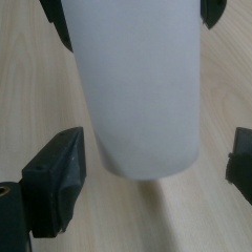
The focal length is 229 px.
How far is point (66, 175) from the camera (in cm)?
7.7
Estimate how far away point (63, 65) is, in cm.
22.8
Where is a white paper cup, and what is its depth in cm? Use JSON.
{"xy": [141, 88], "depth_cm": 9.2}
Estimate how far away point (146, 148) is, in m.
0.101
